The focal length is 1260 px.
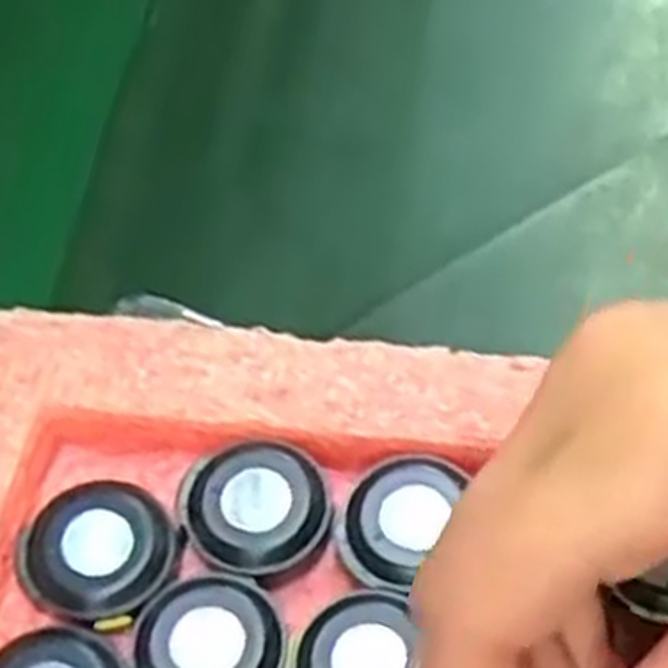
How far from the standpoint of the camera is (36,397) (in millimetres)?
268

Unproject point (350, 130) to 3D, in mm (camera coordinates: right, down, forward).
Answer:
(6, -67, 424)

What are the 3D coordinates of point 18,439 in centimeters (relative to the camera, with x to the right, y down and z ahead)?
(-6.4, 2.2, 26.5)

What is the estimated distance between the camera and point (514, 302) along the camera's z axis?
0.387m

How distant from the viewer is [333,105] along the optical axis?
42.6 cm

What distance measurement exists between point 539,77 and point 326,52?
0.073 metres

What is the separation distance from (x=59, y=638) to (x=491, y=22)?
0.289 meters

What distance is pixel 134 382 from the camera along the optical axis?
26.8 centimetres

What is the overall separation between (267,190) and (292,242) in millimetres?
18

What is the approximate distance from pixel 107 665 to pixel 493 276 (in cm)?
19.3

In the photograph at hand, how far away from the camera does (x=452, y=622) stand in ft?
0.555

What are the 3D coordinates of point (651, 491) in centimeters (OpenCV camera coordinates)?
(4.1, 2.0, 15.9)

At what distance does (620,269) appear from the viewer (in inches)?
15.08

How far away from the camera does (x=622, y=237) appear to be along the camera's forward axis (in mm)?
385

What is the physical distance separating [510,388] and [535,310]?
0.420 ft

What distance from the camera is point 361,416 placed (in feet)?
0.852

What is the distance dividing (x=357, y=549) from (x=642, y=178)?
0.640 ft

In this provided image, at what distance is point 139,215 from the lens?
409 millimetres
